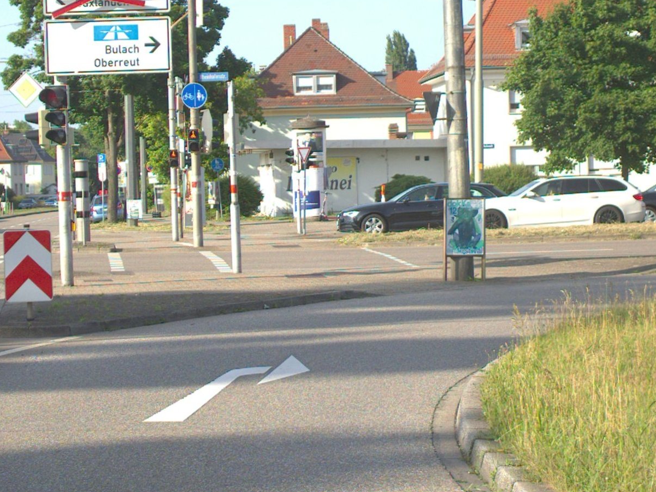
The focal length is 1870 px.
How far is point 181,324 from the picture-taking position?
2081 centimetres

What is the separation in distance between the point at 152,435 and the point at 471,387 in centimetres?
354

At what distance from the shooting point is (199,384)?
592 inches

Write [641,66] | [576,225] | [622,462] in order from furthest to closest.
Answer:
[641,66]
[576,225]
[622,462]

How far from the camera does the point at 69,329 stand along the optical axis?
1966 centimetres

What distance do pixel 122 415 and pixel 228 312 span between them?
9414mm

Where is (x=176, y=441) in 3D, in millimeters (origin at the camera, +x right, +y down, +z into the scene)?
(-939, 1201, 11564)

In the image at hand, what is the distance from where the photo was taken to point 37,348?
18.1 metres

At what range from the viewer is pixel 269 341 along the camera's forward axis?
61.8 feet

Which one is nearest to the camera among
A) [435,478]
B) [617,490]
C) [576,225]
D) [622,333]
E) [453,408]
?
[617,490]

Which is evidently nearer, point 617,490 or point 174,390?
point 617,490

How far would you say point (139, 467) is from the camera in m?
10.3

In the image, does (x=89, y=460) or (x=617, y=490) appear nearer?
(x=617, y=490)

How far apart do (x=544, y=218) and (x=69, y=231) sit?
2808cm

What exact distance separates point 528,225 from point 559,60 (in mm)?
28574

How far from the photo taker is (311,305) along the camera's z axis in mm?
23792

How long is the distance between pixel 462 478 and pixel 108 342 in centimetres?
978

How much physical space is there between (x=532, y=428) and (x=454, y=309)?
12617 mm

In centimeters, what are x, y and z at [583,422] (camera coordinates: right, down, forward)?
(138, 95, 1020)

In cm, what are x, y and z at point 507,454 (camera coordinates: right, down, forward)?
(96, 111, 1012)

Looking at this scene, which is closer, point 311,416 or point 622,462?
point 622,462

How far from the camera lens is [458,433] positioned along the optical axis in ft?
39.4

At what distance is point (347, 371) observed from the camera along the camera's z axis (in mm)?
15892
